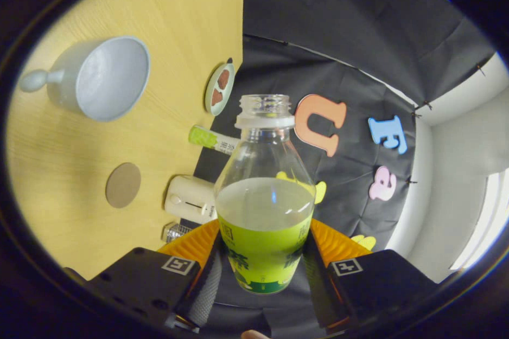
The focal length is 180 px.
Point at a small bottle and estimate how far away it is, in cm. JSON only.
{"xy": [263, 202], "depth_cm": 9.2}
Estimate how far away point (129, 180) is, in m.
0.30
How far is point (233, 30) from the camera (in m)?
0.54
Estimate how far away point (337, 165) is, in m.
0.84
